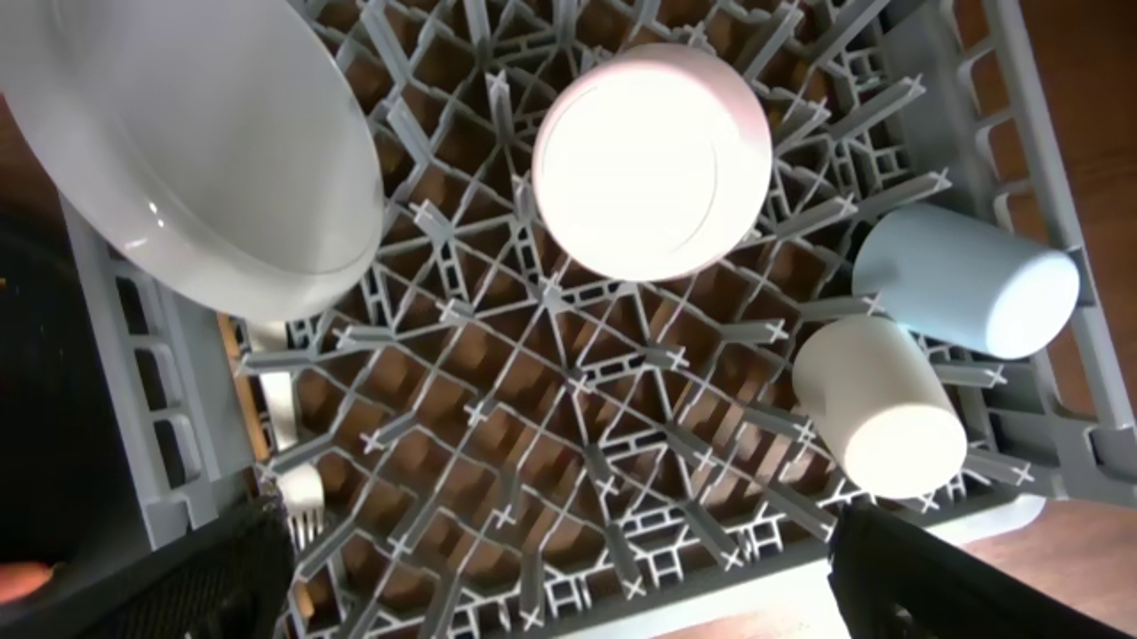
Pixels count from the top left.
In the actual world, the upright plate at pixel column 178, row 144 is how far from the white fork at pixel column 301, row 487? About 0.212 m
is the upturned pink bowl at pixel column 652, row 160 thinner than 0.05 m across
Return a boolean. False
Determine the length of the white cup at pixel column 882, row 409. About 0.100 m
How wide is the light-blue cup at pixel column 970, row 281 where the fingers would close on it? About 0.068 m
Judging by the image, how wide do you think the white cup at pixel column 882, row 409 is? About 0.068 m
